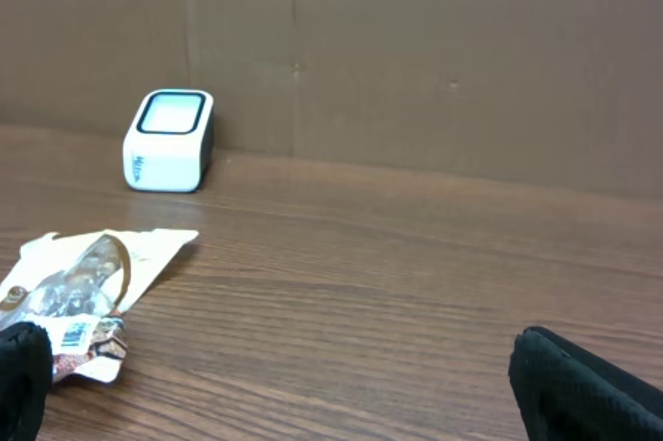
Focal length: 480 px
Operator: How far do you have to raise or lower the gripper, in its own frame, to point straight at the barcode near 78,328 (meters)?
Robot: 0.148 meters down
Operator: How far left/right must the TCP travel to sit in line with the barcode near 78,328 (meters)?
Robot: 0.133 meters left
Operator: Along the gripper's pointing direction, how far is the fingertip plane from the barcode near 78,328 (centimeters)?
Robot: Approximately 16.5 centimeters
